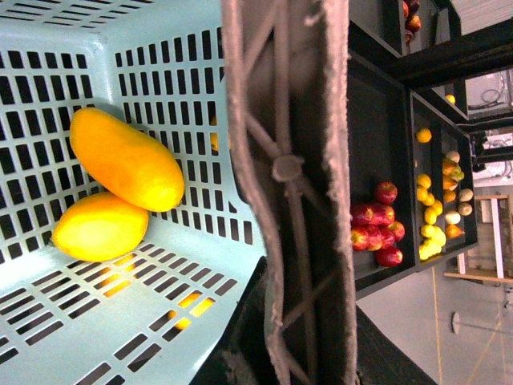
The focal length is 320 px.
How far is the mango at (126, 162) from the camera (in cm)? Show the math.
Physical size ≈ 11.1 cm
Endpoints: (70, 131), (182, 193)
Size in pixels = √((182 − 70)² + (193 − 131)²) = 128 px
Depth = focal length × physical size ÷ size in pixels = 320 × 11.1 ÷ 128 = 27.8 cm
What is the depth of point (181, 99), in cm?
27.7
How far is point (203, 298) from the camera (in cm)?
26.1
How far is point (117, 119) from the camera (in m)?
0.292
